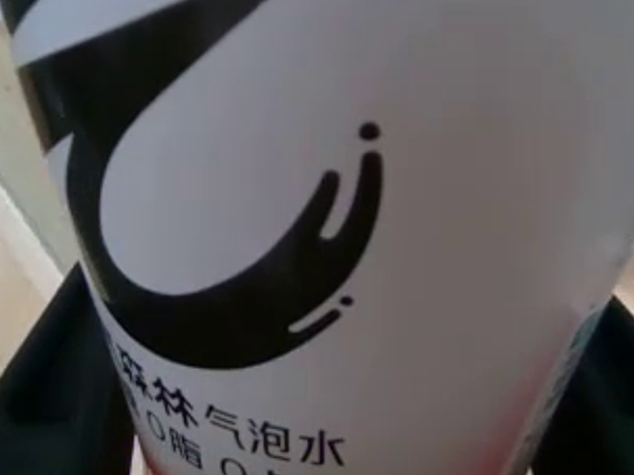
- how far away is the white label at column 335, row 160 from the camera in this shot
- about 5.4cm
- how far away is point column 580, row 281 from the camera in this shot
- about 6.6cm
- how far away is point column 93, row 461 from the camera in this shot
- about 7.5cm
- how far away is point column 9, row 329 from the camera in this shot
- about 33.3cm
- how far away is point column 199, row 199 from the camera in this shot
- about 5.8cm
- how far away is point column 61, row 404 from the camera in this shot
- about 8.3cm
